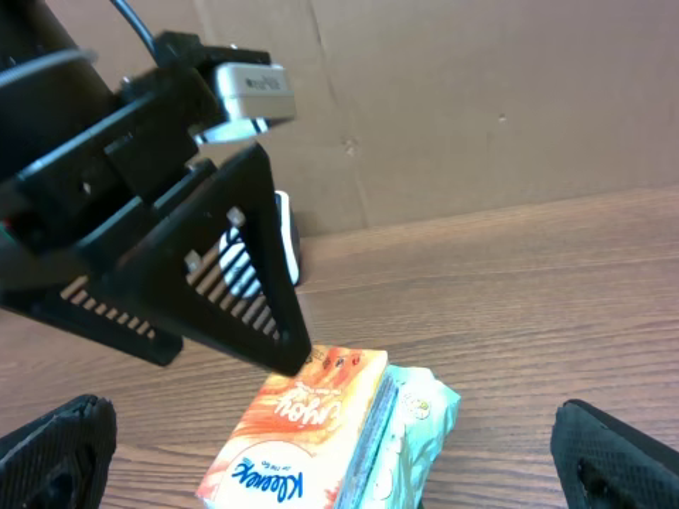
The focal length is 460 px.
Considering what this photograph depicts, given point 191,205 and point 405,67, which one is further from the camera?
point 405,67

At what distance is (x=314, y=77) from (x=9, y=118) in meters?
0.50

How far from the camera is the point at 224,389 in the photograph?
0.41 metres

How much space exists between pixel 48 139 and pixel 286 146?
51.9 cm

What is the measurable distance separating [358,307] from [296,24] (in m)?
0.35

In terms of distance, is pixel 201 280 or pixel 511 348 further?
pixel 511 348

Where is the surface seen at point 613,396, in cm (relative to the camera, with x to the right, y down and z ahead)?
(18.1, 9.4, 30.3)

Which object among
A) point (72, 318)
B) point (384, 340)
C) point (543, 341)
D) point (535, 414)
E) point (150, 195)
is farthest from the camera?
point (384, 340)

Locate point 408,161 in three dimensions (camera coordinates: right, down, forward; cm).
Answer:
(8.9, -12.0, 59.6)

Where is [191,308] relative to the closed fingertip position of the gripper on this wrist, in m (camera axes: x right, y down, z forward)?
(-0.042, -0.018, 0.039)

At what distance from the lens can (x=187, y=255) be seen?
0.13 metres

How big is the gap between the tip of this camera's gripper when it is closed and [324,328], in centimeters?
36.8

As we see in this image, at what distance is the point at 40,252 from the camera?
0.12 meters

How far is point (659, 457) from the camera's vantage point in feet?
0.22

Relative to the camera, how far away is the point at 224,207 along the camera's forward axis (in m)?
0.14

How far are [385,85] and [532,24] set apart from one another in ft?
0.56

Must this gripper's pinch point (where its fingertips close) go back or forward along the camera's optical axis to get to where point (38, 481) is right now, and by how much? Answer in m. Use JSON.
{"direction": "back", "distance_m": 0.022}

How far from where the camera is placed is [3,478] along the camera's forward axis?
0.07 meters

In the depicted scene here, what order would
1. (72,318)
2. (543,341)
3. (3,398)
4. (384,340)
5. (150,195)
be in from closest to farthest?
1. (150,195)
2. (72,318)
3. (543,341)
4. (384,340)
5. (3,398)

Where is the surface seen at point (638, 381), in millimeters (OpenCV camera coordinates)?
(202, 85, 308)

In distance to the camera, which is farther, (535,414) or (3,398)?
(3,398)

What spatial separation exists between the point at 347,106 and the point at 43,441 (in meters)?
0.56

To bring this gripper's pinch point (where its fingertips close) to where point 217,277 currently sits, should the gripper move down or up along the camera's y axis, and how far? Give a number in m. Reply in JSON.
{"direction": "up", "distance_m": 0.027}

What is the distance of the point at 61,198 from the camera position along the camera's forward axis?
0.342 ft

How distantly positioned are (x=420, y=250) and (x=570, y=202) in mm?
196

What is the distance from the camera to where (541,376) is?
33.4cm

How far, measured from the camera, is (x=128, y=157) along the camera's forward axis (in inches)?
4.61
